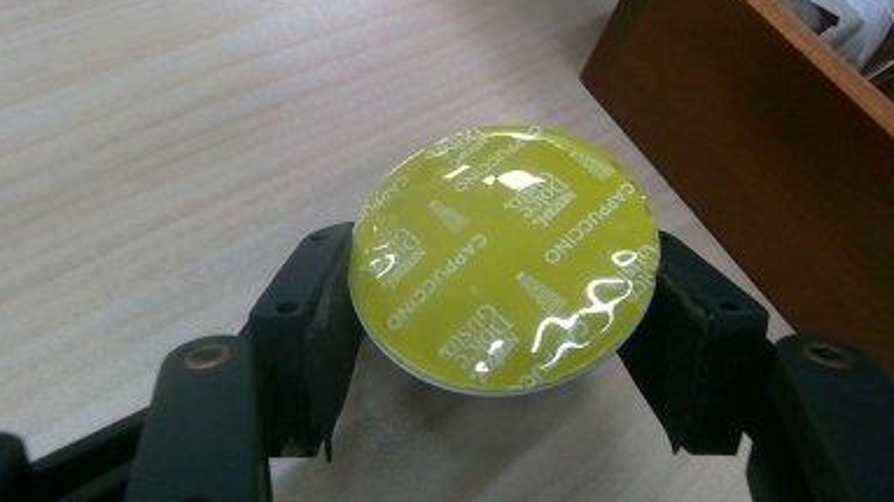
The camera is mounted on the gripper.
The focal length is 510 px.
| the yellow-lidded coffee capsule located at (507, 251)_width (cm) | 5 |
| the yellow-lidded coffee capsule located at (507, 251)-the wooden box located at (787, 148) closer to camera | yellow-lidded coffee capsule |
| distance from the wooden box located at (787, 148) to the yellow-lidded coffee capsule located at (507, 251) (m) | 0.07 |
